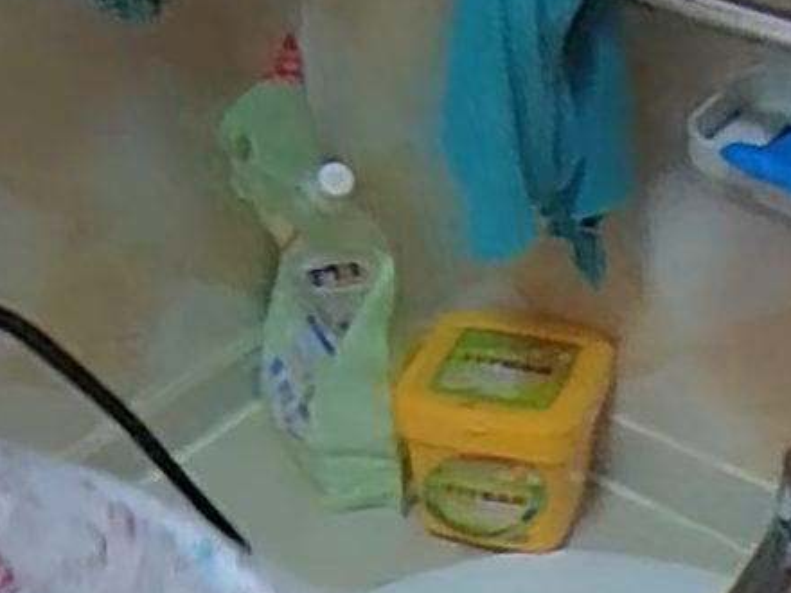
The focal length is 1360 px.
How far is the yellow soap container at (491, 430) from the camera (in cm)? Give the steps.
Opposite edges: (504, 312), (504, 552)
Physical size ≈ 15.6 cm
Size in the image = 552 − 312 = 240 px
Depth = focal length × physical size / size in the image = 1360 × 15.6 / 240 = 88.4 cm
